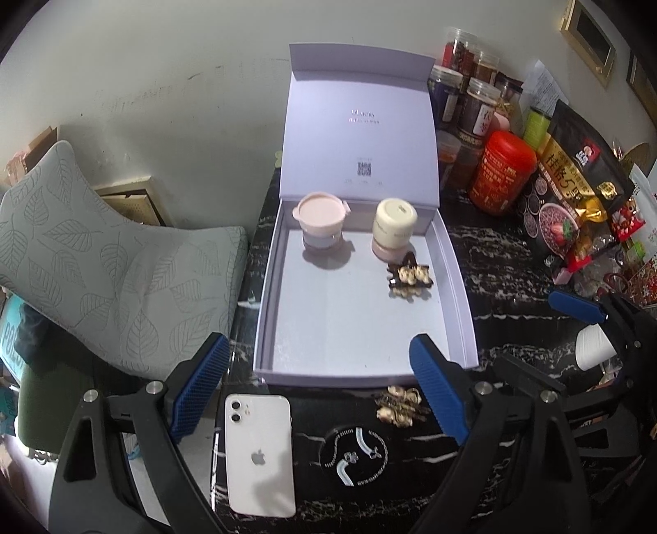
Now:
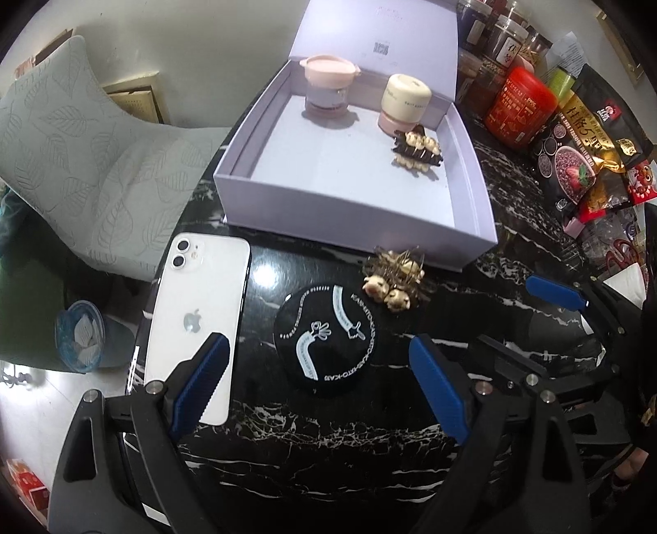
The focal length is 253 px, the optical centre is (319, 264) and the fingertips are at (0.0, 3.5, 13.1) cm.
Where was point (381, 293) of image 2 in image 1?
[390, 420]
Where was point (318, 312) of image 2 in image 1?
[347, 447]
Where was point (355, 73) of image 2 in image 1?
[345, 215]
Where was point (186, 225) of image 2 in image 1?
[232, 384]
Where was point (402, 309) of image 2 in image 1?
[407, 426]
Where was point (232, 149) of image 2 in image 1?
[259, 338]
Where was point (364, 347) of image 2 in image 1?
[381, 461]
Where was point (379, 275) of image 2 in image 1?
[388, 407]
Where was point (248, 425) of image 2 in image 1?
[309, 512]
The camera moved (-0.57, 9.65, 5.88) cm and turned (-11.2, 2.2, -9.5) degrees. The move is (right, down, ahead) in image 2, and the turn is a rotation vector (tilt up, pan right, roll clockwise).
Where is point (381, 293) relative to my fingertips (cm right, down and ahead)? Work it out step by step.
In image 1: (390, 420)
Lens distortion: too large to triangulate
Depth ≈ 17.4 cm
Right of the camera = (x − centre x) × depth ÷ focal length = (381 − 319) × 17.4 ÷ 253 = 4.3 cm
Down from the camera = (y − centre y) × depth ÷ focal length = (293 − 264) × 17.4 ÷ 253 = 2.0 cm
From the fingertips = (right, down, depth) − fingertips = (4.3, 2.0, 17.4) − (0.0, 3.5, 13.1) = (4.3, -1.5, 4.3) cm
Between the fingers? no
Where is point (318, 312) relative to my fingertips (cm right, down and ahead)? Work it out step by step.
In image 1: (347, 447)
Lens distortion: too large to triangulate
Depth ≈ 14.9 cm
Right of the camera = (x − centre x) × depth ÷ focal length = (318 − 319) × 14.9 ÷ 253 = -0.1 cm
Down from the camera = (y − centre y) × depth ÷ focal length = (312 − 264) × 14.9 ÷ 253 = 2.8 cm
From the fingertips = (right, down, depth) − fingertips = (-0.1, 2.8, 14.9) − (0.0, 3.5, 13.1) = (-0.1, -0.7, 1.8) cm
Between the fingers? no
